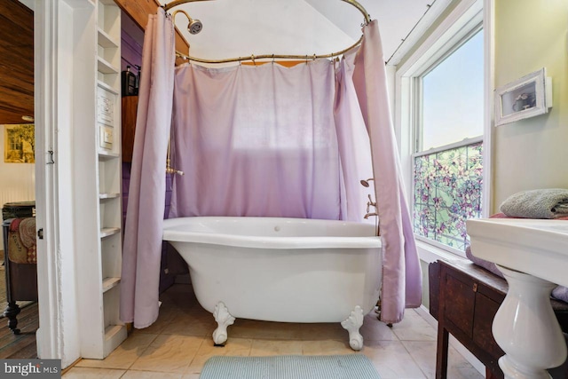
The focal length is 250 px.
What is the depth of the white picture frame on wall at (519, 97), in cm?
100.2
